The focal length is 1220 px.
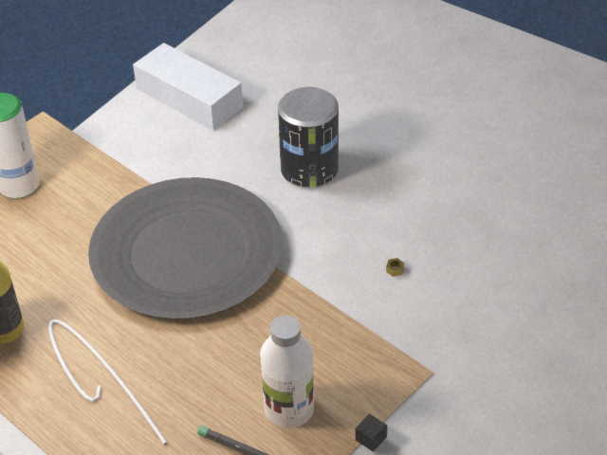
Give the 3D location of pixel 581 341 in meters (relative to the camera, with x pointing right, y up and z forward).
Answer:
(0.310, -0.127, 1.356)

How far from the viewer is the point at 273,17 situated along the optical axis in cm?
179.0

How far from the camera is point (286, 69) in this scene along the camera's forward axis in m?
1.704

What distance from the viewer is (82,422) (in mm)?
1291

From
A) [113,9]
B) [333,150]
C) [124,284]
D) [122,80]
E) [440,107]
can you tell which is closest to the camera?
[124,284]

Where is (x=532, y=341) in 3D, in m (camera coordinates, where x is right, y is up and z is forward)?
(0.255, -0.127, 1.357)

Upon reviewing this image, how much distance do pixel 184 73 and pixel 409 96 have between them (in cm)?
30.6

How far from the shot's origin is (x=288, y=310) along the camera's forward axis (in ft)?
4.573

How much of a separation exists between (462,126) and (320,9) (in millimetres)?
327

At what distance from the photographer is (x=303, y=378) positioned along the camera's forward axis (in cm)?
122.9

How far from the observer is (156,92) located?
165.3 cm

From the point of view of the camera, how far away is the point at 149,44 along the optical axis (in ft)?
9.206

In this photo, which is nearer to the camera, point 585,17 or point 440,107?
point 440,107

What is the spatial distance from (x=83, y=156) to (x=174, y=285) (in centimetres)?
26.7

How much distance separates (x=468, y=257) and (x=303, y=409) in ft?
1.015

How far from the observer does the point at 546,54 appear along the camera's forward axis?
5.631ft

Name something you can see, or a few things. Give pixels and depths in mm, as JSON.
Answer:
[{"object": "bottle", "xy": [287, 374], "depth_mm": 1215}, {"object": "block", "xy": [189, 86], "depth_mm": 1612}]
